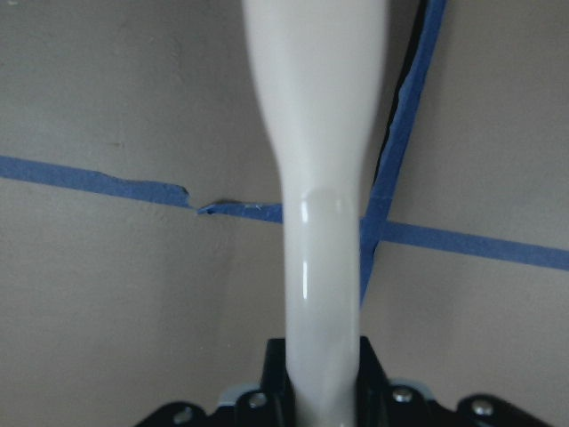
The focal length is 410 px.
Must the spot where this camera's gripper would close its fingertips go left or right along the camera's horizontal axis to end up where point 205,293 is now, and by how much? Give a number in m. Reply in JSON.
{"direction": "left", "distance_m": 0.051}

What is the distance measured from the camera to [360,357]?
14.0 centimetres

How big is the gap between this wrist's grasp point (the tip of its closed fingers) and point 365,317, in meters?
0.05

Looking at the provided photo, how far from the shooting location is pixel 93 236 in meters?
0.19

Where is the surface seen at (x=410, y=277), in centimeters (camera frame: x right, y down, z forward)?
(5.8, 2.9, 19.3)

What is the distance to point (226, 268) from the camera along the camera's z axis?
194 millimetres

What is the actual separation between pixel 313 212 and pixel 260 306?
100 millimetres

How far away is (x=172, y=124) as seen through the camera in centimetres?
17.0

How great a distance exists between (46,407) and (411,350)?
7.98 inches

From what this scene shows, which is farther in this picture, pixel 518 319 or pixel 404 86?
pixel 518 319

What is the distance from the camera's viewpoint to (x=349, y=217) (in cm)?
11.6

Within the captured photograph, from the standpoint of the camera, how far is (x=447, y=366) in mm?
213

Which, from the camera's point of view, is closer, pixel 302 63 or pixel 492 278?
pixel 302 63

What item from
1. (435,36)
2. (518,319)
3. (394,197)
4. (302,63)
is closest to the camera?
(302,63)

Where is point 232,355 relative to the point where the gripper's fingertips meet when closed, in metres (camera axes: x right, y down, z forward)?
(-0.040, 0.015, 0.053)

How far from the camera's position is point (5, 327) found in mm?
210

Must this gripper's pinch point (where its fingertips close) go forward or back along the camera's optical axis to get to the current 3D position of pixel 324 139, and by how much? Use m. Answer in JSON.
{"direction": "back", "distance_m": 0.045}

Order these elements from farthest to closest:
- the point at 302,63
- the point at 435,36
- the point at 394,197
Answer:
1. the point at 394,197
2. the point at 435,36
3. the point at 302,63

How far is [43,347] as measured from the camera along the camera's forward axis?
8.43 inches

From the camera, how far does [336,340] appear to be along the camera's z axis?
0.12 meters

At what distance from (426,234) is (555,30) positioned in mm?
92

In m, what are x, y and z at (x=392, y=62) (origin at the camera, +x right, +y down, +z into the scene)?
(0.040, -0.057, 0.155)

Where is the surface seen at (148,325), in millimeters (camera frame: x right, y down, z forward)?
(-69, 55, 207)

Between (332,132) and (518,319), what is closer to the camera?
(332,132)

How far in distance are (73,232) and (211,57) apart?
0.10 m

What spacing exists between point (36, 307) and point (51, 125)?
3.69 inches

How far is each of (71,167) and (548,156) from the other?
0.661 feet
